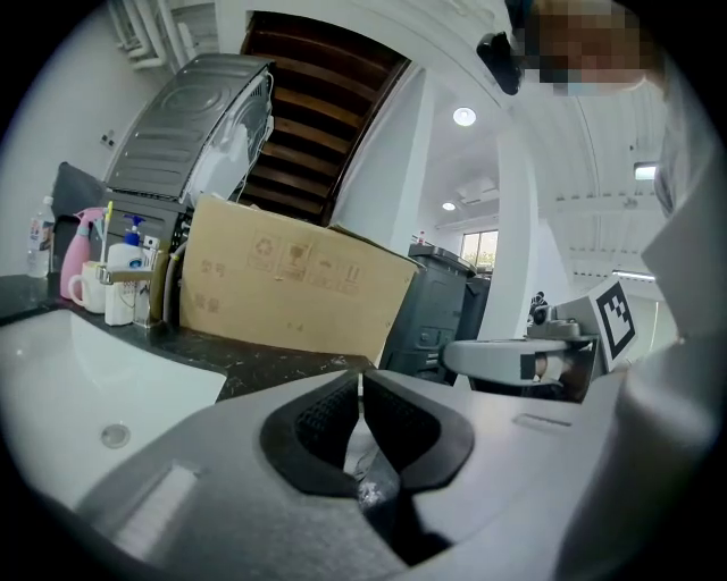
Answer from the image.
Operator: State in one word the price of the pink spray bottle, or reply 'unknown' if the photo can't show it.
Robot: Unknown
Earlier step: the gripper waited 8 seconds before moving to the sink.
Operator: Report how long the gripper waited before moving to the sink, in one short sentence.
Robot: The gripper waited 8 seconds.
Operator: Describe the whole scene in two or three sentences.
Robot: A wide-angle view past a black-fingered gripper shows a white sink set in a dark countertop, with bottles and a mug beside the tap. A large cardboard box stands behind the counter, near a grey appliance, dark bins and the underside of a dark staircase. The room has white walls and ceiling lights, and a person with a blurred face is partly visible at the top right.
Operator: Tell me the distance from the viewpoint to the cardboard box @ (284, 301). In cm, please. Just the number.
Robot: 32.9
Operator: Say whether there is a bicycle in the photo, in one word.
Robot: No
